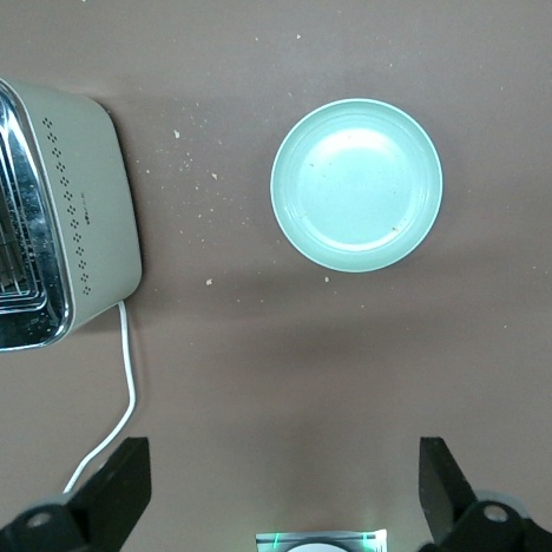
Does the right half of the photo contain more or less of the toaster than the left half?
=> less
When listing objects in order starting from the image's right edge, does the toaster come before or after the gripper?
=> after
